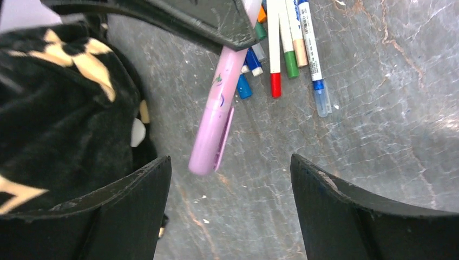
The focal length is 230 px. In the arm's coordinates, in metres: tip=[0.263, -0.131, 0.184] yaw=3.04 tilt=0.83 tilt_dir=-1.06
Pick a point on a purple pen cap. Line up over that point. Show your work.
Purple pen cap: pixel (206, 156)
Where the gripper would land: (230, 159)
Error right in the image ≈ -0.004 m
Error up in the image ≈ 0.008 m
Image right, in the arm's axes = (cos(yaw), sin(yaw)) = (cos(3.04), sin(3.04)) = (-0.995, 0.101)
Image up, in the arm's axes = (-sin(yaw), cos(yaw)) = (-0.101, -0.995)
Move = error right × image right + error up × image up = -0.004 × (-0.995, 0.101) + 0.008 × (-0.101, -0.995) = (0.003, -0.008) m
Target = tip + move = (0.263, -0.131) + (0.003, -0.008) = (0.266, -0.139) m
Distance to move = √(0.003² + (-0.008)²) = 0.009 m
Lined up before the move (within 0.02 m)? 0.009 < 0.02, so yes
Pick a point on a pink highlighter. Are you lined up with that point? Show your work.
Pink highlighter: pixel (217, 116)
Where the gripper would land: (230, 159)
Error right in the image ≈ -0.001 m
Error up in the image ≈ 0.030 m
Image right, in the arm's axes = (cos(yaw), sin(yaw)) = (cos(3.04), sin(3.04)) = (-0.995, 0.101)
Image up, in the arm's axes = (-sin(yaw), cos(yaw)) = (-0.101, -0.995)
Move = error right × image right + error up × image up = -0.001 × (-0.995, 0.101) + 0.030 × (-0.101, -0.995) = (-0.002, -0.030) m
Target = tip + move = (0.263, -0.131) + (-0.002, -0.030) = (0.261, -0.161) m
Distance to move = √((-0.002)² + (-0.030)²) = 0.030 m
Lined up (within 0.02 m)? 0.030 ≥ 0.02, so no
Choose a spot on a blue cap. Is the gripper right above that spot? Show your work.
Blue cap: pixel (244, 89)
Where the gripper would land: (230, 159)
Error right in the image ≈ -0.077 m, ignoring height (the point only appears right of the landing spot because of the viewpoint)
Error up in the image ≈ 0.033 m
Image right, in the arm's axes = (cos(yaw), sin(yaw)) = (cos(3.04), sin(3.04)) = (-0.995, 0.101)
Image up, in the arm's axes = (-sin(yaw), cos(yaw)) = (-0.101, -0.995)
Move = error right × image right + error up × image up = -0.077 × (-0.995, 0.101) + 0.033 × (-0.101, -0.995) = (0.073, -0.041) m
Target = tip + move = (0.263, -0.131) + (0.073, -0.041) = (0.336, -0.172) m
Distance to move = √(0.073² + (-0.041)²) = 0.084 m
Lined up (within 0.02 m)? 0.084 ≥ 0.02, so no
